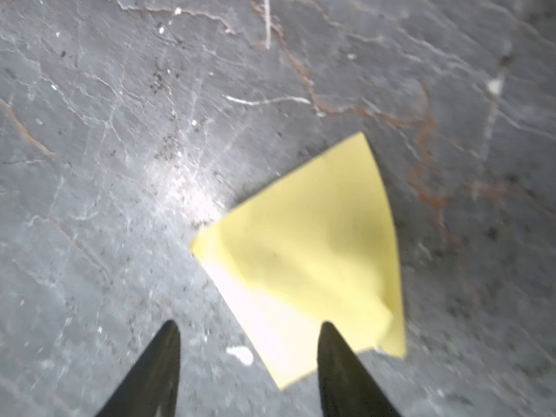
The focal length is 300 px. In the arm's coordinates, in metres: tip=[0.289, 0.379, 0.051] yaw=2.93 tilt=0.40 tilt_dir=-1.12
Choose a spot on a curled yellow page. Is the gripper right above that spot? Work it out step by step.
Curled yellow page: pixel (298, 257)
Spot straight below the gripper: (272, 284)
Offset right in the picture ≈ 0.011 m
Offset up in the picture ≈ 0.013 m
Picture right, in the arm's axes = (cos(yaw), sin(yaw)) = (cos(2.93), sin(2.93)) = (-0.978, 0.210)
Picture up, in the arm's axes = (-sin(yaw), cos(yaw)) = (-0.210, -0.978)
Move = offset right * picture right + offset up * picture up = 0.011 * (-0.978, 0.210) + 0.013 * (-0.210, -0.978) = (-0.013, -0.010) m
New position = tip + move = (0.289, 0.379) + (-0.013, -0.010) = (0.276, 0.369) m
Length of the move = sqrt((-0.013)^2 + (-0.010)^2) = 0.016 m
Lined up (within 0.02 m)? 0.016 < 0.02, so yes
